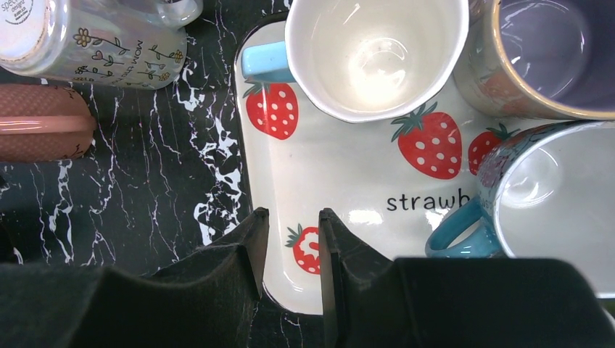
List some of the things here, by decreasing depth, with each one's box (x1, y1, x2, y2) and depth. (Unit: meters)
brown textured mug: [0, 84, 96, 162]; 0.267 m
strawberry print tray: [235, 63, 546, 314]; 0.262 m
iridescent floral mug: [0, 0, 202, 89]; 0.237 m
blue handled mug: [425, 121, 615, 298]; 0.231 m
purple interior mug: [454, 0, 615, 120]; 0.211 m

